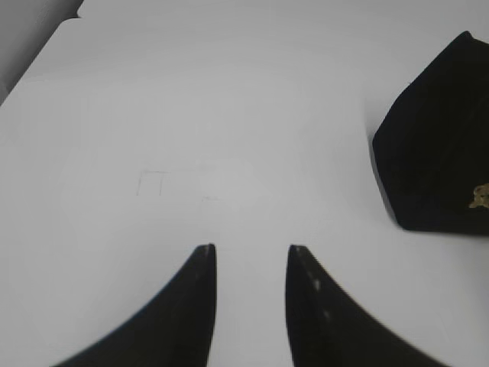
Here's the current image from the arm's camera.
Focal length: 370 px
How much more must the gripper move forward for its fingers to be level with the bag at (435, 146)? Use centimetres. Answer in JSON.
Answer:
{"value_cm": 26.8}
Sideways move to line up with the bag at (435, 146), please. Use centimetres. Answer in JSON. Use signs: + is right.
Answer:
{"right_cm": 18.8}
